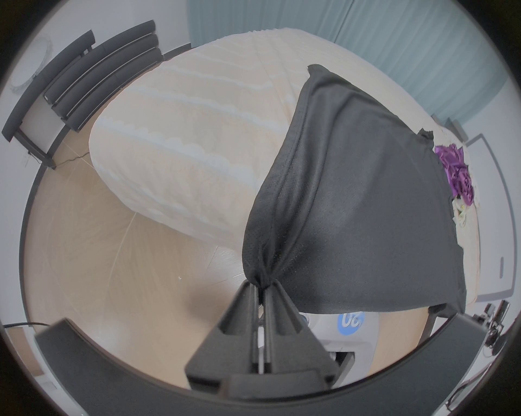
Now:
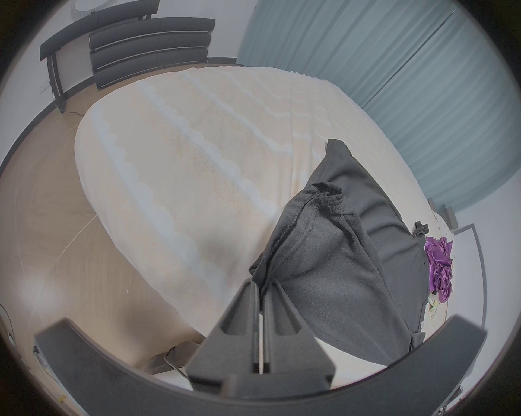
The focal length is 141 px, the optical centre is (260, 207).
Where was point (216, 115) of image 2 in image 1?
[202, 83]
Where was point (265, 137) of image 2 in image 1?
[248, 84]
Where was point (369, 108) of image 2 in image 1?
[341, 41]
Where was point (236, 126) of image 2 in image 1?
[221, 84]
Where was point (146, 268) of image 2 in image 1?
[192, 193]
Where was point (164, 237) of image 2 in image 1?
[199, 161]
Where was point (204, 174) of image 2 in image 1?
[213, 117]
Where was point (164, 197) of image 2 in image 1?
[190, 138]
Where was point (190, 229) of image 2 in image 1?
[216, 149]
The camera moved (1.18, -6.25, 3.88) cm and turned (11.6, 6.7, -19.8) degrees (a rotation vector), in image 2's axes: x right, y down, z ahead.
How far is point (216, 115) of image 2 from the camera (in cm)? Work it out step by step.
Same point in image 1: (202, 83)
Lens distortion: too large to triangulate
Estimated depth ~ 15.8 cm
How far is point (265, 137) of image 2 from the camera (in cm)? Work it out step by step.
Same point in image 1: (248, 84)
Lens distortion: too large to triangulate
Estimated depth ~ 17.6 cm
